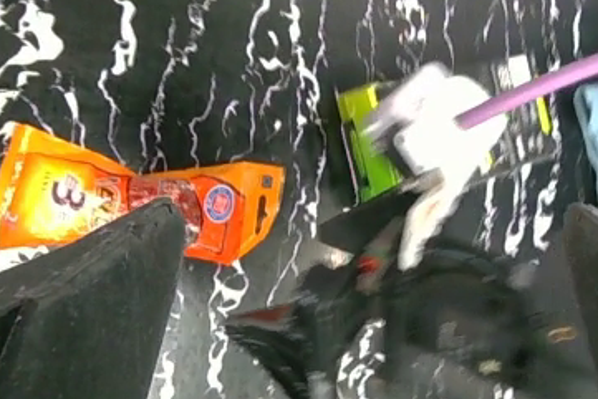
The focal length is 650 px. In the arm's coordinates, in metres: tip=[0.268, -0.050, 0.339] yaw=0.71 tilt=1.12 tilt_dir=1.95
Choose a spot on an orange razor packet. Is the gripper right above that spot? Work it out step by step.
Orange razor packet: at (57, 189)
Going straight down, the gripper lands at: (96, 218)
Gap right in the image: about -0.030 m
Gap up in the image: about 0.015 m
Image right, in the arm's axes = (cos(yaw), sin(yaw)) = (cos(0.71), sin(0.71)) = (0.758, 0.652)
Image up, in the arm's axes = (-sin(yaw), cos(yaw)) = (-0.652, 0.758)
Move = gap right * image right + gap up * image up = -0.030 * (0.758, 0.652) + 0.015 * (-0.652, 0.758) = (-0.033, -0.008) m
Target = tip + move = (0.268, -0.050) + (-0.033, -0.008) = (0.235, -0.058) m
Length of the move = sqrt((-0.033)^2 + (-0.008)^2) = 0.034 m
Lined up (within 0.02 m)? 0.034 >= 0.02, so no
